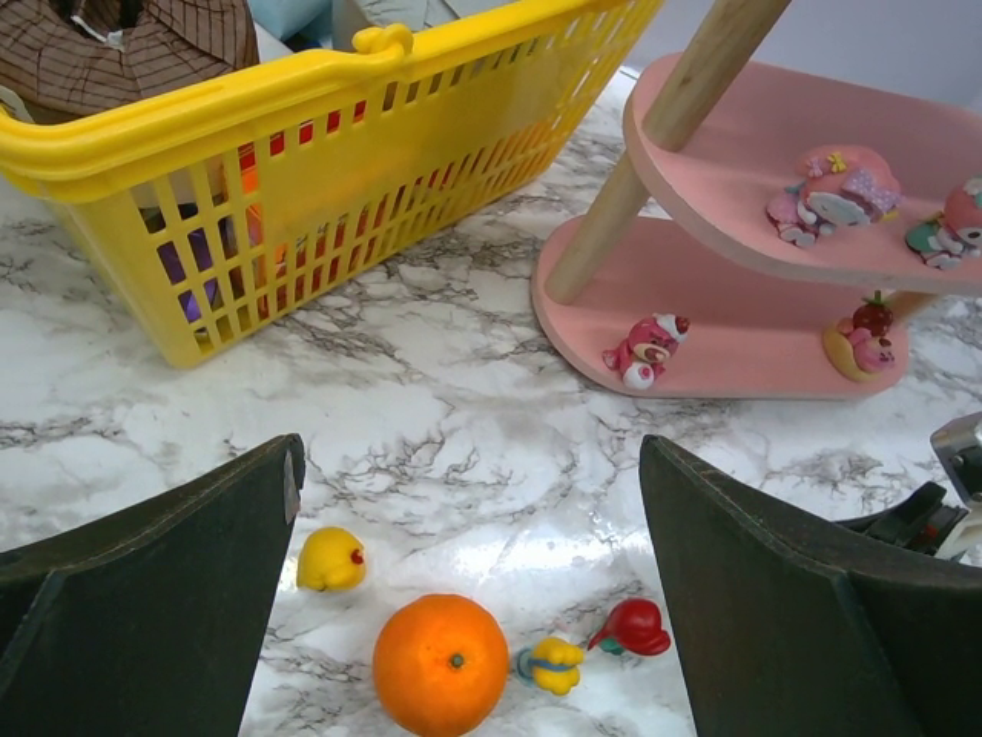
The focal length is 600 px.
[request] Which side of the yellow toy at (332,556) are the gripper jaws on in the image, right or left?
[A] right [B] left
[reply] A
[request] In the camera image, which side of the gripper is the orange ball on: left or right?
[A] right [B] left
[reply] B
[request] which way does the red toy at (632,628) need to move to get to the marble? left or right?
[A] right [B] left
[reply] B
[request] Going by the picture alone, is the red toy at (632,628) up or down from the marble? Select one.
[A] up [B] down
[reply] B
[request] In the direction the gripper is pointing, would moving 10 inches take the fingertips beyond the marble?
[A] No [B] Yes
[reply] B
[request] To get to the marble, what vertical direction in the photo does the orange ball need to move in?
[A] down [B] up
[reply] B
